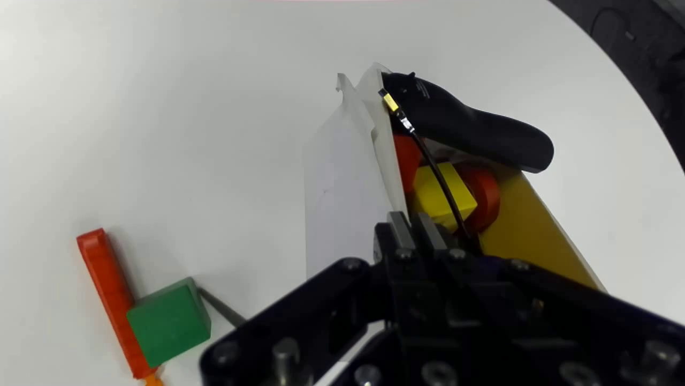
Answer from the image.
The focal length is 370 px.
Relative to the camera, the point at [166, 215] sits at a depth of 34.8 centimetres.
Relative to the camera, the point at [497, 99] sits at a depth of 46.9 centimetres.
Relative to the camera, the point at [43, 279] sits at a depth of 31.7 centimetres.
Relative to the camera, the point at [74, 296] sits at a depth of 32.4 centimetres.
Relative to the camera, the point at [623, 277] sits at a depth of 51.7 centimetres.
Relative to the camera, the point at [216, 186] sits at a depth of 36.3 centimetres.
